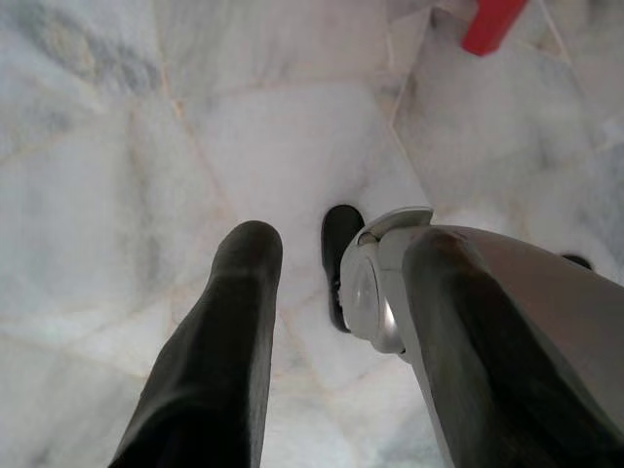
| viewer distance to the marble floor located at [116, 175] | 24.8 in |
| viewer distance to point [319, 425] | 25.0 in |
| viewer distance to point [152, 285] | 24.8 in |
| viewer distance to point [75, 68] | 24.9 in |
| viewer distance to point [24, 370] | 25.0 in |
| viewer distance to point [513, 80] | 25.2 in |
